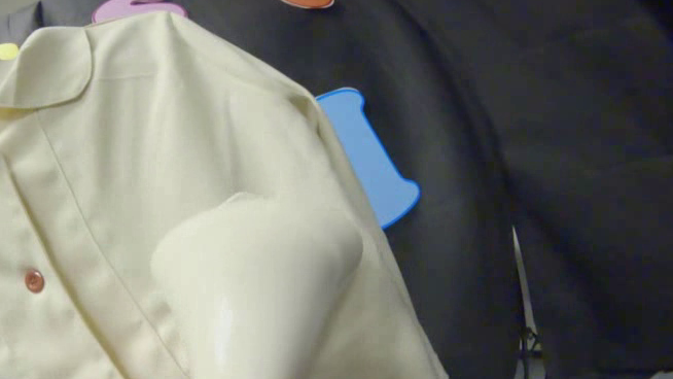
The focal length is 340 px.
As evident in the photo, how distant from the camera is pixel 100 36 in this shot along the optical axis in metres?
0.18

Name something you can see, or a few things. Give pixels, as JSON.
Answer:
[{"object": "cream short-sleeved shirt", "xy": [72, 256]}, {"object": "glossy cream garment steamer", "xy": [257, 308]}]

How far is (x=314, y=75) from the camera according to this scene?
21.86 inches

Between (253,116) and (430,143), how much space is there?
437mm

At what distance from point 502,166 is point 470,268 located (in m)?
0.24

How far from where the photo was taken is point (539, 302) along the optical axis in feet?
2.09

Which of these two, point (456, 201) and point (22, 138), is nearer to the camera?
point (22, 138)

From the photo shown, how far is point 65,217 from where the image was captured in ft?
0.45

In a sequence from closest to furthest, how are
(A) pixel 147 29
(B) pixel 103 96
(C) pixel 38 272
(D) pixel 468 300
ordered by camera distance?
(C) pixel 38 272 < (B) pixel 103 96 < (A) pixel 147 29 < (D) pixel 468 300

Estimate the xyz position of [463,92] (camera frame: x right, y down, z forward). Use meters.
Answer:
(0.265, -0.232, 0.628)

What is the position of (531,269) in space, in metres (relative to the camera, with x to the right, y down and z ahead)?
(0.441, 0.168, 0.636)

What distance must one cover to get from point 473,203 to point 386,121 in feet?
0.72

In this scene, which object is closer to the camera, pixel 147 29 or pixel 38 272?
pixel 38 272

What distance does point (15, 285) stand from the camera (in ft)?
0.37

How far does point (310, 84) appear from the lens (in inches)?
21.57

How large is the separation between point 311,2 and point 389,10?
0.18 m

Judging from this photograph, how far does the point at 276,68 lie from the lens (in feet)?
1.75

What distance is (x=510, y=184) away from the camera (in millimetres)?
622
